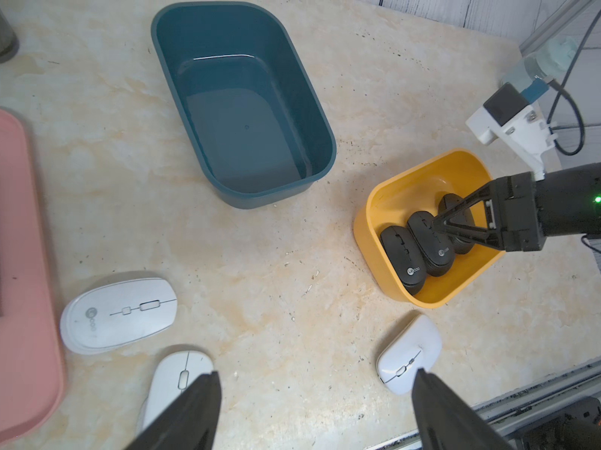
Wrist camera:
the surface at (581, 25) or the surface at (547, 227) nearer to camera I'd say the surface at (547, 227).
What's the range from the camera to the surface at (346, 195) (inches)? Roughly 14.9 inches from the viewpoint.
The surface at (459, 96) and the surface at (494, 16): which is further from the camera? I'd go with the surface at (494, 16).
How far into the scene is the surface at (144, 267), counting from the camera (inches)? The depth is 11.0 inches.
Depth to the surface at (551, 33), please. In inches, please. The surface at (551, 33) sits about 24.4 inches away.
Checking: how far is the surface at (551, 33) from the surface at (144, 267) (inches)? approx 38.9 inches
